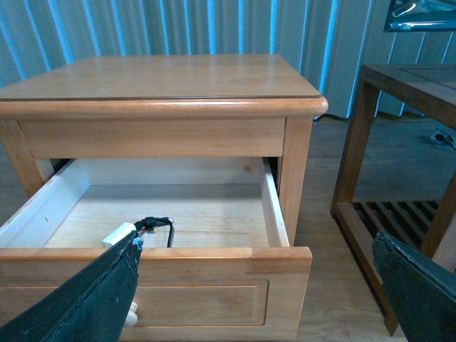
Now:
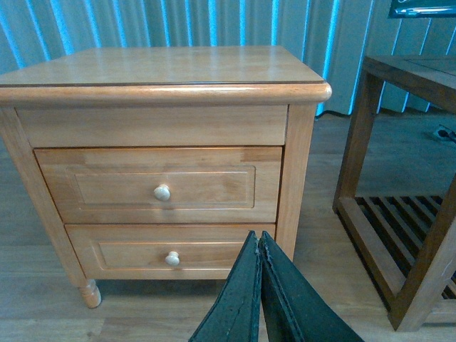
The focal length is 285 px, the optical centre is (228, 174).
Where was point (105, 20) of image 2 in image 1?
[105, 24]
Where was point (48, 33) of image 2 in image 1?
[48, 37]
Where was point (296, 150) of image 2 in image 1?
[294, 161]
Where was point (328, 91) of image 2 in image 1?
[325, 105]
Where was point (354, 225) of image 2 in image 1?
[351, 230]
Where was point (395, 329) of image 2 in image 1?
[391, 334]
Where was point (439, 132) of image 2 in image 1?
[436, 136]
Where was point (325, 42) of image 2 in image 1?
[323, 46]
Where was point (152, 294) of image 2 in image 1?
hidden
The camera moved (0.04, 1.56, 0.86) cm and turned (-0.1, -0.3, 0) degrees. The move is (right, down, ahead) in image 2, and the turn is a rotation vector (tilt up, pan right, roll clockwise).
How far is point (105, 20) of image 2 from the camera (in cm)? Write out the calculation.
Match in image 1: (105, 24)
Lens distortion: small
With the camera's turn undone = (105, 24) rotated by (0.1, 0.3, 0) degrees = (107, 24)
Disparity in y = 24 - 20 = 4 px, too small to triangulate
Depth by eye ≈ 132.5 cm
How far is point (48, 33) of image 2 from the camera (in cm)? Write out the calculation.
Match in image 1: (48, 37)
Lens distortion: small
With the camera's turn undone = (48, 37) rotated by (0.1, 0.3, 0) degrees = (50, 37)
Disparity in y = 37 - 33 = 4 px, too small to triangulate
Depth by eye ≈ 136.3 cm
